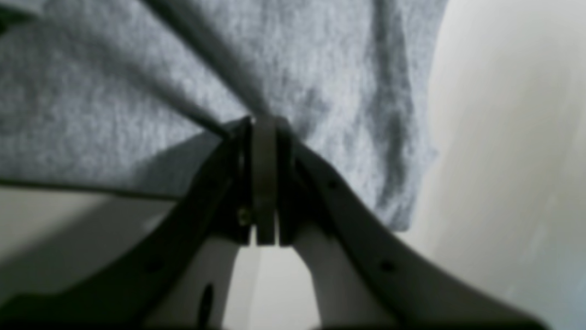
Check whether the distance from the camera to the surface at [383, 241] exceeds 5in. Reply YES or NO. NO
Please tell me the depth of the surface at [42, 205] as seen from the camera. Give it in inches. approx. 3.6in
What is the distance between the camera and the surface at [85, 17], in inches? approx. 3.4in
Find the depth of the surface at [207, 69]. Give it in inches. approx. 4.2in
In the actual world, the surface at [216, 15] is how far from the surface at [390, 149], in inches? approx. 3.9in
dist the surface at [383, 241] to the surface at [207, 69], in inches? approx. 3.2in
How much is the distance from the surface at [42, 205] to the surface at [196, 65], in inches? approx. 2.7in
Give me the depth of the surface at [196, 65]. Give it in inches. approx. 4.1in
